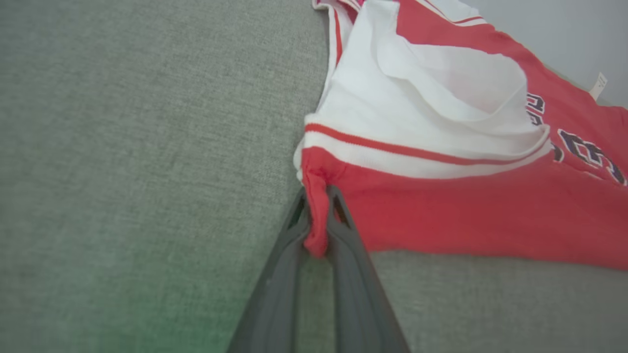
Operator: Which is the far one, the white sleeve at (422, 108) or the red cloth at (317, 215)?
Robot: the white sleeve
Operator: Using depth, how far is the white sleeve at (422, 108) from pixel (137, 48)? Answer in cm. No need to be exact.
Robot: approximately 15 cm
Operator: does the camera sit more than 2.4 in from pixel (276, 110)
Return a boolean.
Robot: true
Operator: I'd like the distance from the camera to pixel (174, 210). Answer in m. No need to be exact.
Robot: approximately 0.09 m
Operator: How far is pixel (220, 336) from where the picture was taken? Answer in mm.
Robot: approximately 81 mm
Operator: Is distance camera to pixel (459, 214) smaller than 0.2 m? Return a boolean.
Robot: true
